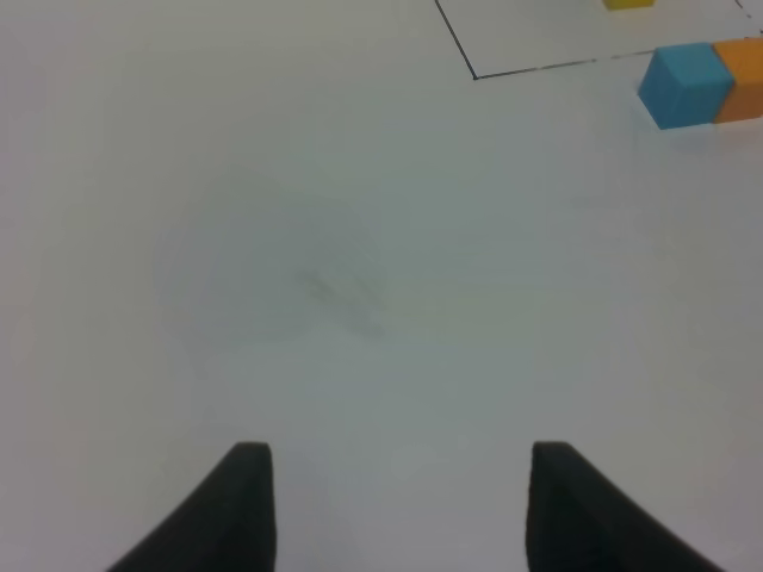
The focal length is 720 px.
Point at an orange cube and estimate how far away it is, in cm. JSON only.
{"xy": [740, 54], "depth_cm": 49.7}
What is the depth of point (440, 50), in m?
0.55
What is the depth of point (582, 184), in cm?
47.5
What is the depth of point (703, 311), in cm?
42.2
